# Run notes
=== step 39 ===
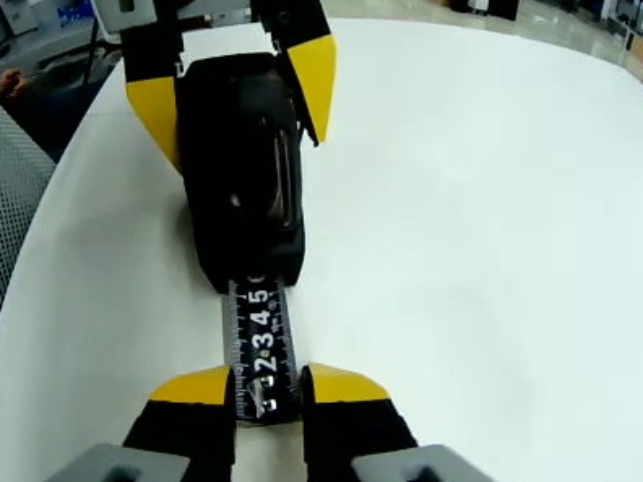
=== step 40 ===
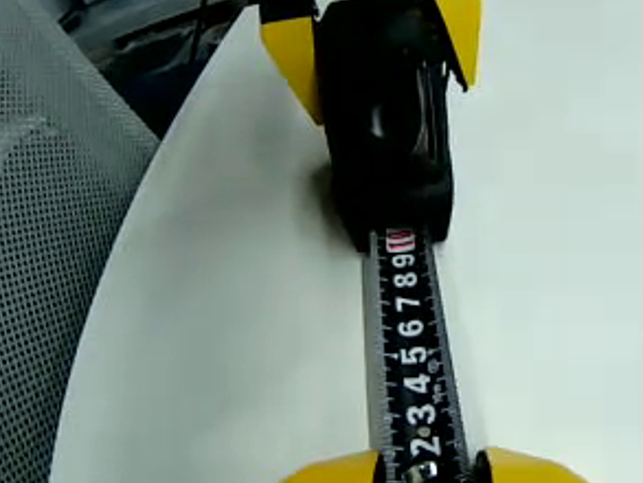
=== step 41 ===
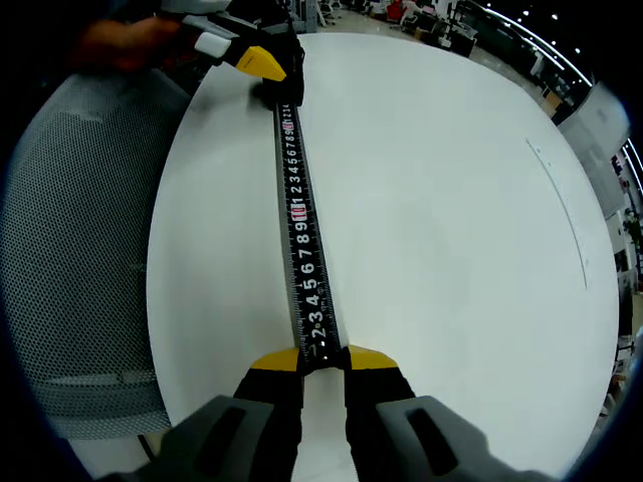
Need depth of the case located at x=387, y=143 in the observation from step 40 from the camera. ~15.1 cm.
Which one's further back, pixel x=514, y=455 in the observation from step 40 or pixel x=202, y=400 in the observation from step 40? Pixel x=202, y=400 in the observation from step 40.
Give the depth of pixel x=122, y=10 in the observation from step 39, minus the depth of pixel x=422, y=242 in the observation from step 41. -5.9 cm.
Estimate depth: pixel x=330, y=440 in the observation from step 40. ~13.7 cm.
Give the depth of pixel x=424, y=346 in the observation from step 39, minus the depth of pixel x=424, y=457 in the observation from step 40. 2.5 cm.
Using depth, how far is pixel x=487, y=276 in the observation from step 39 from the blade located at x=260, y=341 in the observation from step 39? ~11.8 cm.
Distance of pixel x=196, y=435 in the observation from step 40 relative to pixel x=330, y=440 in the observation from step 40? ~4.8 cm.
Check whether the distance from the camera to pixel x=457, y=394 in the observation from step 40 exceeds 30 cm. No.
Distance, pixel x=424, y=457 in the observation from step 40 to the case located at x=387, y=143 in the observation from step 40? ~9.9 cm.
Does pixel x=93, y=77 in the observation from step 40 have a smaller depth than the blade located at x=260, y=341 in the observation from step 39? No.
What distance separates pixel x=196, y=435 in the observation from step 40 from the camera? ~14.8 cm.
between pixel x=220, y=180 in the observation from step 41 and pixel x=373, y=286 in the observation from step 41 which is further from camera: Pixel x=220, y=180 in the observation from step 41.
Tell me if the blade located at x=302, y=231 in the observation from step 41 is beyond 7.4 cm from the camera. Yes.
